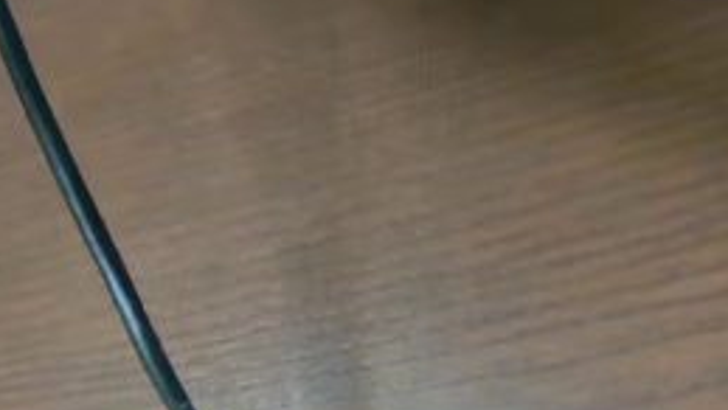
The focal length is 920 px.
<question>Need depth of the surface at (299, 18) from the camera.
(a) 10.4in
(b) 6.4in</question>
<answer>(a)</answer>
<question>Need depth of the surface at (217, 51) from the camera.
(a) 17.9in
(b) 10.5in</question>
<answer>(b)</answer>
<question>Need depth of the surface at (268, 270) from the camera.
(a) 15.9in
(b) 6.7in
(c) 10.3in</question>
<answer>(c)</answer>
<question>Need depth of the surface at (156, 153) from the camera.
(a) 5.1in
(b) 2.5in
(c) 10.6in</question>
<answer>(c)</answer>
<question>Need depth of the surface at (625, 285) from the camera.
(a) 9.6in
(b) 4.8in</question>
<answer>(a)</answer>
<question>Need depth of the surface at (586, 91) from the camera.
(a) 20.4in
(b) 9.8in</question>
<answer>(b)</answer>
